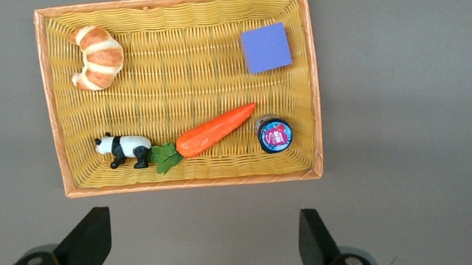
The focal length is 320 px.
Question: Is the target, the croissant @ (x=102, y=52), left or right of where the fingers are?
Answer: left

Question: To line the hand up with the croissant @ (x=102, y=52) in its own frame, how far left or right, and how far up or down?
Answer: left: 17.1 centimetres, up: 11.4 centimetres

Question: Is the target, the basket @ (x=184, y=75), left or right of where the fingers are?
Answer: left

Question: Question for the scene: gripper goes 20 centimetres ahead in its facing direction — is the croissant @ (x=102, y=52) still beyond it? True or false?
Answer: true

